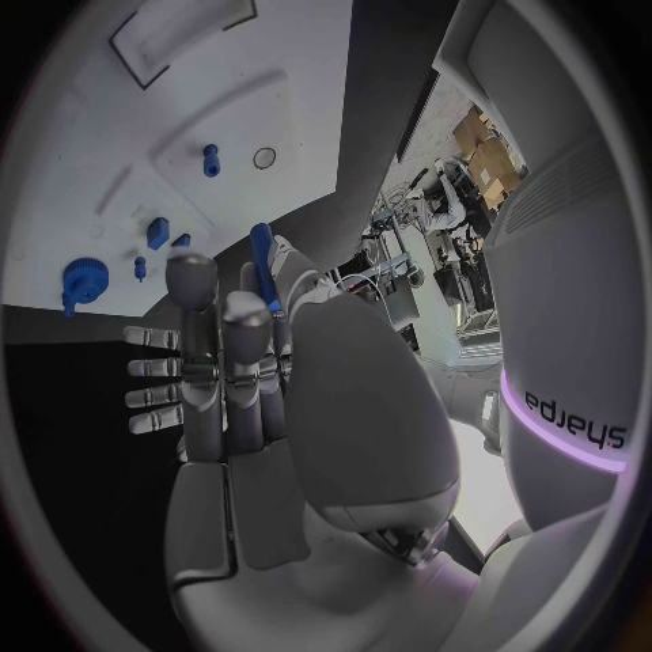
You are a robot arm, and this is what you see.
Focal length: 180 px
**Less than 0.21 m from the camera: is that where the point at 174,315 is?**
no

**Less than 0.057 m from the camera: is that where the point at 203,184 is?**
no

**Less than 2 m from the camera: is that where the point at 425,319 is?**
no

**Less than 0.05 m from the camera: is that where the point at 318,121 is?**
no

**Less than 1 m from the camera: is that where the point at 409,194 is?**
no

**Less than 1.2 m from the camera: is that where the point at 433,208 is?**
no

